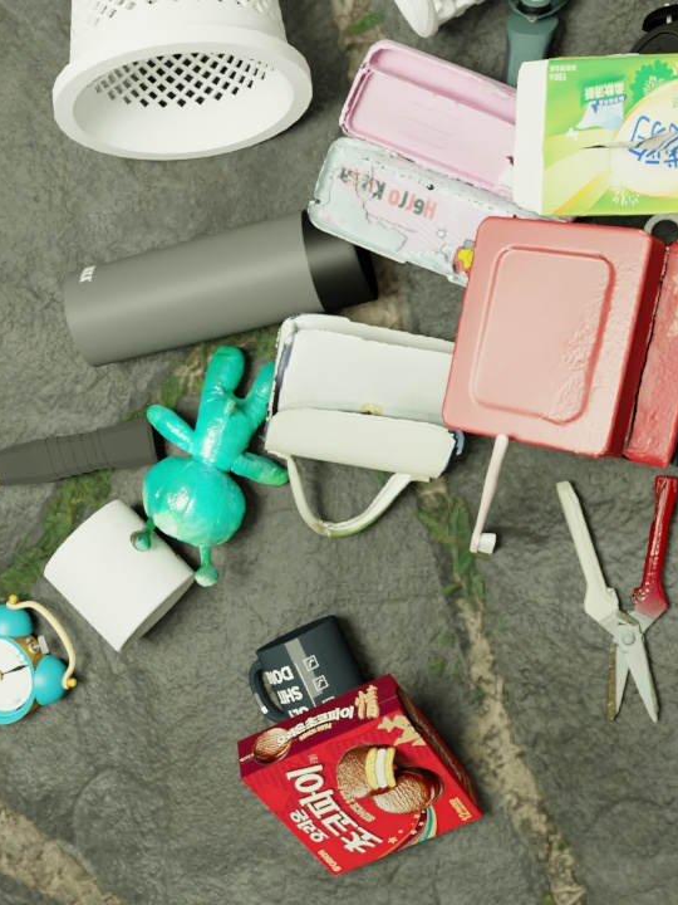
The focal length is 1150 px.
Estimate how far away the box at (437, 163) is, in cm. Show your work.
Edge pixels: (339, 138), (539, 216)
Physical size ≈ 16.0 cm
Size in pixels = √((539 − 339)² + (216 − 138)²) = 215 px
Distance = focal length × physical size / size in pixels = 1150 × 16.0 / 215 = 85.6 cm
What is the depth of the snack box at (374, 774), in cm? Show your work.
Edge pixels: (275, 816), (441, 740)
Physical size ≈ 14.3 cm
Size in pixels = √((441 − 275)² + (816 − 740)²) = 183 px
Distance = focal length × physical size / size in pixels = 1150 × 14.3 / 183 = 89.9 cm
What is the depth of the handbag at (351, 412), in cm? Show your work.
Edge pixels: (335, 315), (335, 537)
Physical size ≈ 17.3 cm
Size in pixels = 537 − 315 = 222 px
Distance = focal length × physical size / size in pixels = 1150 × 17.3 / 222 = 89.6 cm
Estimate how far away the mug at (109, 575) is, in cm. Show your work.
Edge pixels: (76, 529), (162, 617)
Physical size ≈ 10.4 cm
Size in pixels = √((162 − 76)² + (617 − 529)²) = 123 px
Distance = focal length × physical size / size in pixels = 1150 × 10.4 / 123 = 97.2 cm
